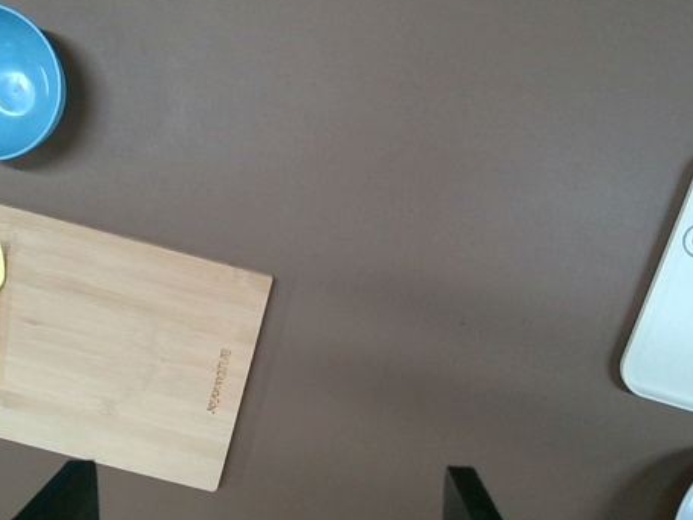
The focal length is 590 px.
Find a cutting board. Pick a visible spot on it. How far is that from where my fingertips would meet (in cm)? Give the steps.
Where the fingertips would meet: at (271, 498), depth ~ 16.4 cm
Cutting board: at (126, 338), depth ~ 59.3 cm
Forward = object depth - fingertip depth = 59.3 - 16.4 = 42.9 cm
Right of the fingertips ~ -17.3 cm
Down from the fingertips ~ 0.1 cm
Distance = sqrt(forward**2 + right**2 + down**2) = sqrt(42.9**2 + (-17.3)**2 + 0.1**2) = 46.3 cm
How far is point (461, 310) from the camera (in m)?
0.606
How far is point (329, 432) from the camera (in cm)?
62.3
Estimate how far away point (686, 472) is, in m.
0.637
